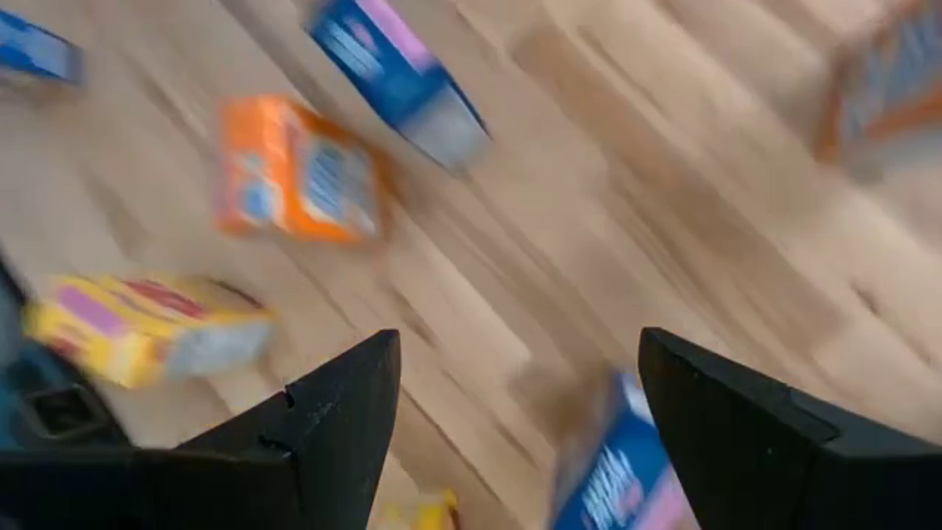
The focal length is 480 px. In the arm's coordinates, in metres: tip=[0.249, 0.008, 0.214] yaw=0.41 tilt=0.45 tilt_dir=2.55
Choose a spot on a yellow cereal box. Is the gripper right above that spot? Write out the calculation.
Yellow cereal box: pixel (144, 330)
Going straight down, the gripper lands at: (582, 298)
Offset right in the picture ~ -0.239 m
Offset up in the picture ~ -0.015 m
Picture right, in the arm's axes = (cos(yaw), sin(yaw)) = (cos(0.41), sin(0.41)) = (0.917, 0.399)
Picture up, in the arm's axes = (-sin(yaw), cos(yaw)) = (-0.399, 0.917)
Move = offset right * picture right + offset up * picture up = -0.239 * (0.917, 0.399) + (-0.015) * (-0.399, 0.917) = (-0.213, -0.109) m
New position = tip + move = (0.249, 0.008) + (-0.213, -0.109) = (0.036, -0.101) m
Distance to move = sqrt((-0.213)**2 + (-0.109)**2) = 0.239 m
Lined up (within 0.02 m)? 0.239 >= 0.02, so no
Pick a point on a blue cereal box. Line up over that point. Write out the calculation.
Blue cereal box: pixel (361, 34)
Going straight down, the gripper lands at: (582, 298)
Offset right in the picture ~ -0.099 m
Offset up in the picture ~ 0.135 m
Picture right, in the arm's axes = (cos(yaw), sin(yaw)) = (cos(0.41), sin(0.41)) = (0.917, 0.399)
Picture up, in the arm's axes = (-sin(yaw), cos(yaw)) = (-0.399, 0.917)
Move = offset right * picture right + offset up * picture up = -0.099 * (0.917, 0.399) + 0.135 * (-0.399, 0.917) = (-0.145, 0.084) m
New position = tip + move = (0.249, 0.008) + (-0.145, 0.084) = (0.104, 0.092) m
Distance to move = sqrt((-0.145)**2 + 0.084**2) = 0.168 m
Lined up before moving (within 0.02 m)? 0.168 >= 0.02, so no
